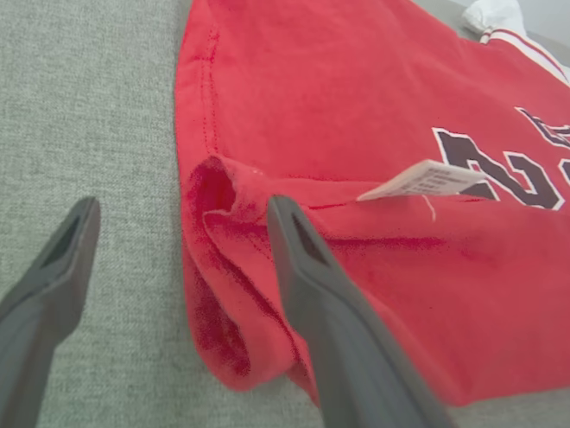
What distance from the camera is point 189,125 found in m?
0.164

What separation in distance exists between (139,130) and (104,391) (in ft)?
0.305

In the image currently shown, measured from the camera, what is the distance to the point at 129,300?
0.125 metres

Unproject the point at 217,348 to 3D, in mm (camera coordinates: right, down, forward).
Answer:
(-20, 40, 126)

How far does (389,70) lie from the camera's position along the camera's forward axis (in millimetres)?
216

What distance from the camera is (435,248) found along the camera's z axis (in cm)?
18.7

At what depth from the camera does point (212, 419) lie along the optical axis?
12.4 cm

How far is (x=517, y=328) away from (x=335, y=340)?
0.151 metres

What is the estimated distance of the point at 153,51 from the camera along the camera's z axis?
0.592 feet

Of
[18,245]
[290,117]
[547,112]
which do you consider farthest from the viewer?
[547,112]

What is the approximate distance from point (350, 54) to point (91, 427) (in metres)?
0.186

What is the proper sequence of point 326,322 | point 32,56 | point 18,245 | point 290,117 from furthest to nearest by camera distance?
point 290,117 → point 32,56 → point 18,245 → point 326,322

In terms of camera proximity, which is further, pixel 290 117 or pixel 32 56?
pixel 290 117

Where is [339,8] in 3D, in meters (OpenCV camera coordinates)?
(0.027, -0.102, 0.215)

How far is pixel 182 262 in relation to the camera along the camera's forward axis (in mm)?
139

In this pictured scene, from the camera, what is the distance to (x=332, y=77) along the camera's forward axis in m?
0.199

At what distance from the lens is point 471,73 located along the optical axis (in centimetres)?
29.5

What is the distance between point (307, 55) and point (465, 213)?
95mm

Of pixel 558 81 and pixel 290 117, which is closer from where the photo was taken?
pixel 290 117

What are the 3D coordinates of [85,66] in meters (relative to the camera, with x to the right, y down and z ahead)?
(-0.080, -0.061, 0.157)

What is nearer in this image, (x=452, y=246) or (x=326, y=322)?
(x=326, y=322)

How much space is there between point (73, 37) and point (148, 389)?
0.473ft

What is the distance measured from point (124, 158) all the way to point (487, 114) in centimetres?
22.2
